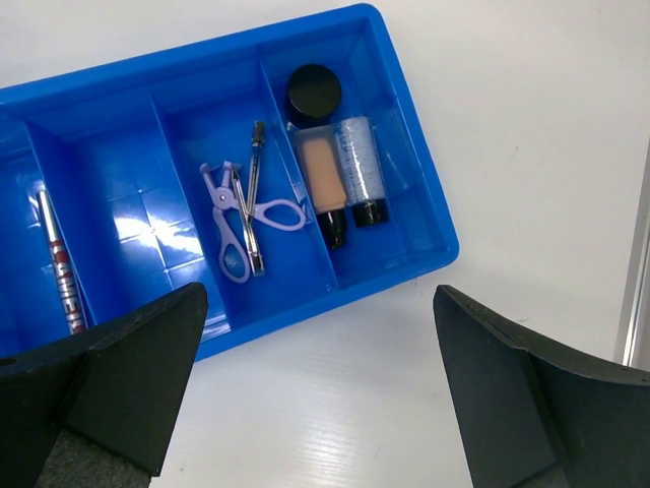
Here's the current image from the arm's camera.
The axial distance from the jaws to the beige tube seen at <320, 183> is 16.3 centimetres.
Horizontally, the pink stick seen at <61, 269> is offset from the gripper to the left.
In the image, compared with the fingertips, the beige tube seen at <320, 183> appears higher.
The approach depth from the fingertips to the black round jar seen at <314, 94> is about 21.8 centimetres.
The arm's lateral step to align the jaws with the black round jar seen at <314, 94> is 1.2 centimetres to the left.
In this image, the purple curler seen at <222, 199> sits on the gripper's left.
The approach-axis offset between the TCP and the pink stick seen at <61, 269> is 9.5 centimetres.
